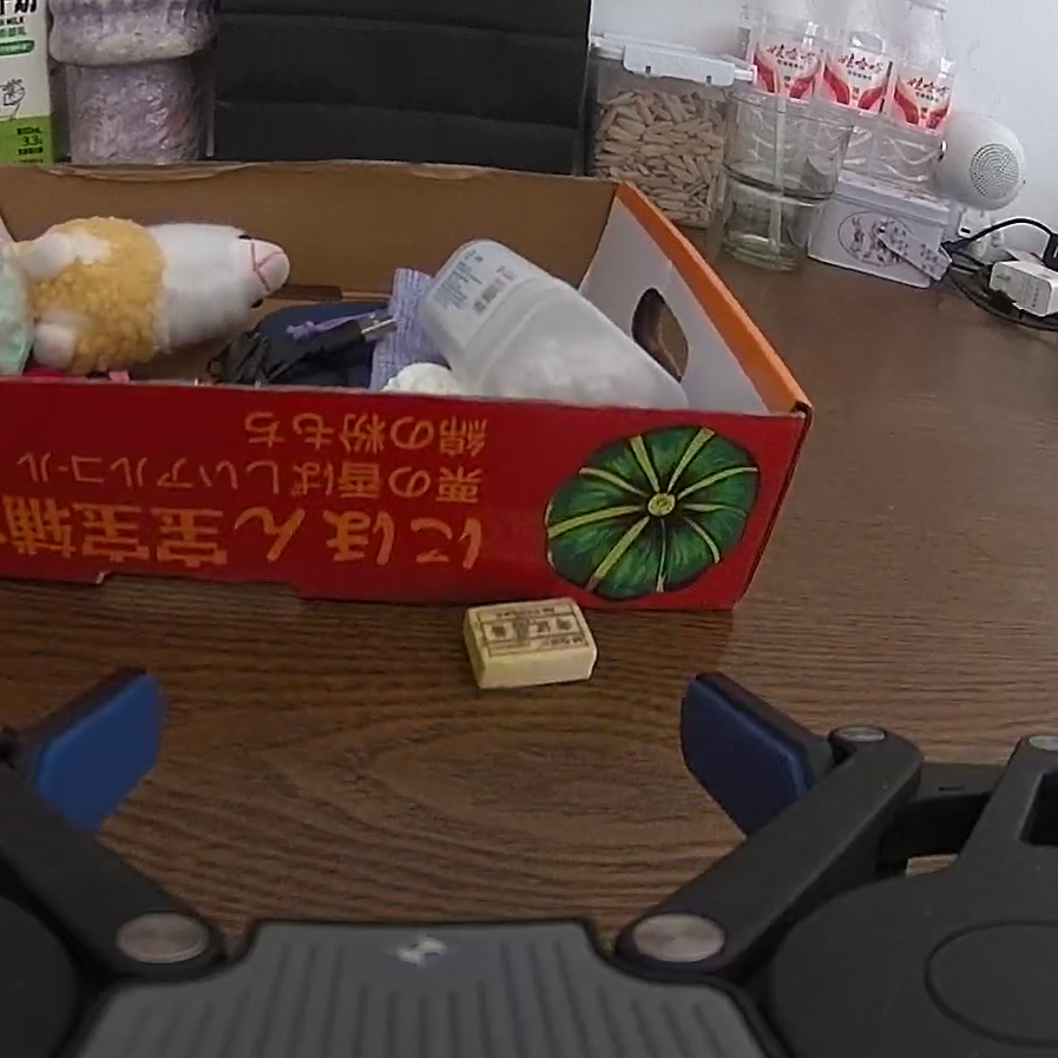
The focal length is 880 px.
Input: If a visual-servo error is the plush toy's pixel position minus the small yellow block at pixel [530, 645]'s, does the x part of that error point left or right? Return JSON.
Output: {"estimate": "left"}
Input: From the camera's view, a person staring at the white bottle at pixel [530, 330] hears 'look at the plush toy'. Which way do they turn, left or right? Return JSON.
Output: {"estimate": "left"}
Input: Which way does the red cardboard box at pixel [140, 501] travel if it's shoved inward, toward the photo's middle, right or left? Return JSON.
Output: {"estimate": "right"}
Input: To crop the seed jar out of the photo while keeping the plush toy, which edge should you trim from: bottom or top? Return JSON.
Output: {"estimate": "top"}
